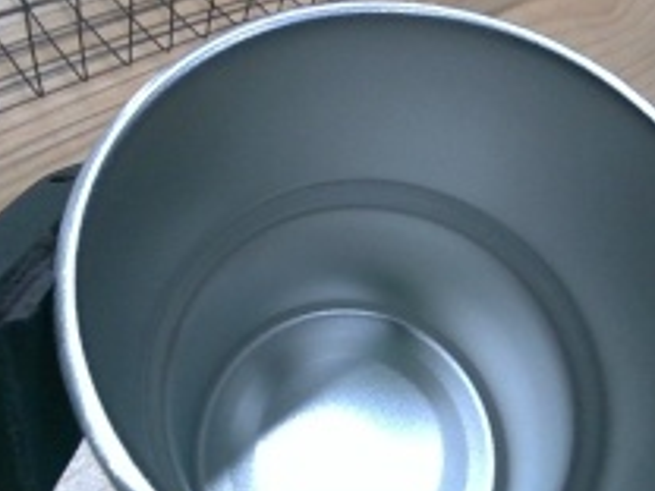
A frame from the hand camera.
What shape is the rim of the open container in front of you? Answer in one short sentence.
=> The rim is round.
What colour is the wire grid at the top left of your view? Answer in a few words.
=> Black or dark brown
distance from camera to the metal cup at [410, 300]?
=> 125 millimeters
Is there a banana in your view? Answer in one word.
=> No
point [432, 155] further than 300 millimeters from cam
=> no
Give me the depth of point [225, 127].
=> 90 millimeters
